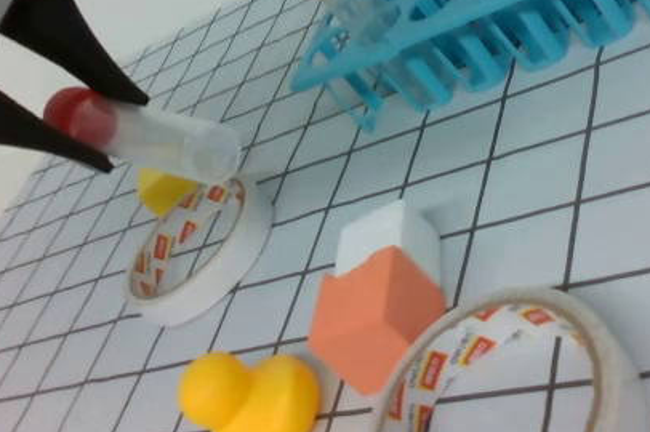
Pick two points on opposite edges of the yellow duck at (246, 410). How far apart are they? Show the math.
Real size ≈ 5.3 cm
Edges: (179, 407), (316, 414)
Size in the image = √((316 - 179)² + (414 - 407)²) = 137 px
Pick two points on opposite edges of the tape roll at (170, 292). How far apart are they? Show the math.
Real size ≈ 8.6 cm
Edges: (139, 311), (258, 192)
Size in the image = √((258 - 139)² + (311 - 192)²) = 168 px
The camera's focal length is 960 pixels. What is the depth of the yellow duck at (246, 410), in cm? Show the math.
Depth = focal length · real size / size in the image = 960 · 5.3 / 137 = 37.1 cm
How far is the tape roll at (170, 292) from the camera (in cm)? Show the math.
Depth = focal length · real size / size in the image = 960 · 8.6 / 168 = 49.1 cm
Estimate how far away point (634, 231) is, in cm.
33.6
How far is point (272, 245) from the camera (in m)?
0.49
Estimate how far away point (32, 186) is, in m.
0.81
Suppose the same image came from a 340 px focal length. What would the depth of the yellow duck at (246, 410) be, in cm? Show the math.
Depth = focal length · real size / size in the image = 340 · 5.3 / 137 = 13.2 cm
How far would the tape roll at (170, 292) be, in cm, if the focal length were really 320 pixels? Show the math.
Depth = focal length · real size / size in the image = 320 · 8.6 / 168 = 16.4 cm
